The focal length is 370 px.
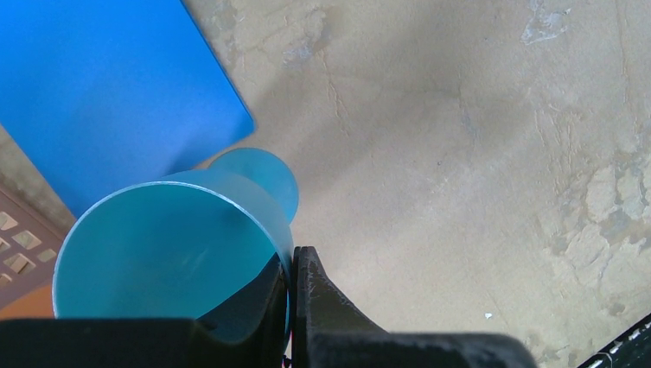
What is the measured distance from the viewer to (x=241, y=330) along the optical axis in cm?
7.1

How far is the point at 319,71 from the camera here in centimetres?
26.7

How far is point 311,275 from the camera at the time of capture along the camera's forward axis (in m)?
0.111

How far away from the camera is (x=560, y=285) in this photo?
307 mm

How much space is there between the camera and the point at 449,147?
28.0cm

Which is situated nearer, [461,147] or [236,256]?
[236,256]

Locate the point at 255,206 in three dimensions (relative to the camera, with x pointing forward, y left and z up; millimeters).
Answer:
(130, 25, -8)

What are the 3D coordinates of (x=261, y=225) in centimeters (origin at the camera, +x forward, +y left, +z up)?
(11.7, 2.0, -1.3)

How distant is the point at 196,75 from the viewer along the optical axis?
10.20 inches

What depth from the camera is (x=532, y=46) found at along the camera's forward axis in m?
0.266

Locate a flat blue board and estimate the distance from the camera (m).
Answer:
(75, 67), 0.253 m

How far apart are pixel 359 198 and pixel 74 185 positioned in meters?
0.216

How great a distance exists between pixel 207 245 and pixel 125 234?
44 mm

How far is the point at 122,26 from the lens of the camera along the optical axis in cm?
24.8

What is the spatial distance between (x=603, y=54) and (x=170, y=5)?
11.97 inches

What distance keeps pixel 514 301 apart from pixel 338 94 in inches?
8.82

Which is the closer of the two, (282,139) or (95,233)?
(95,233)

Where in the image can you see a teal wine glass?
[163,249]

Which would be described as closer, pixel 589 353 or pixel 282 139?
pixel 282 139
